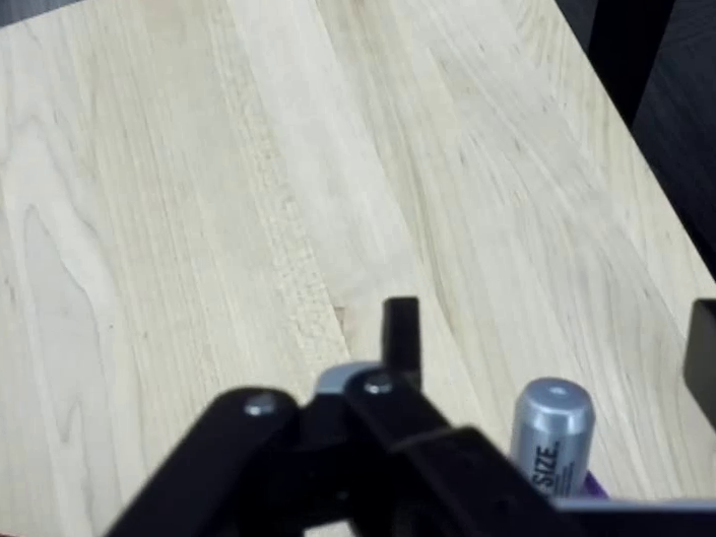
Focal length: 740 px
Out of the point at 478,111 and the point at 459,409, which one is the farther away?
point at 478,111
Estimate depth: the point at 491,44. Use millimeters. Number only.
351
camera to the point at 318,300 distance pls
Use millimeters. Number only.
317
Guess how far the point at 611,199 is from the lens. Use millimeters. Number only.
313
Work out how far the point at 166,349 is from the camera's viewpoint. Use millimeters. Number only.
321
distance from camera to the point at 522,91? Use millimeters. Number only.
339
